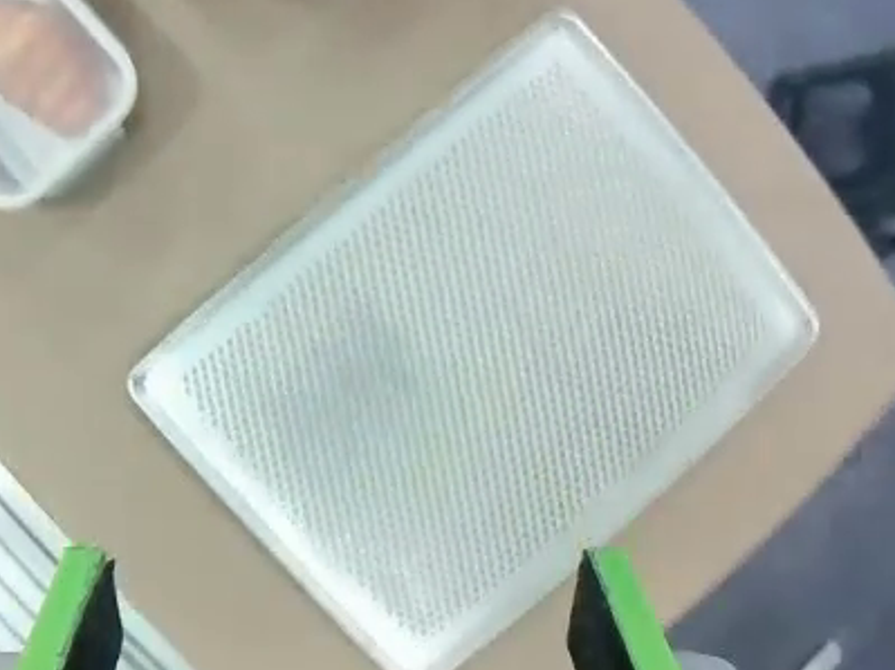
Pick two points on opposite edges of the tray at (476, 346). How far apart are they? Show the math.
True size ≈ 30.2 cm
Edge pixels: (344, 196), (626, 521)
Size in the image = sqrt((626 - 344)^2 + (521 - 196)^2) = 430 px
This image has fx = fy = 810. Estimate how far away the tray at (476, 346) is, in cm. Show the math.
Distance = focal length * true size / size in the image = 810 * 30.2 / 430 = 56.9 cm
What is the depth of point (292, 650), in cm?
55.7
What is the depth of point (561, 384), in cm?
54.5
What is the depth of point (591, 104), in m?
0.536
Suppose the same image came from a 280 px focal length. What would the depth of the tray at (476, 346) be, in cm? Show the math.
Distance = focal length * true size / size in the image = 280 * 30.2 / 430 = 19.7 cm
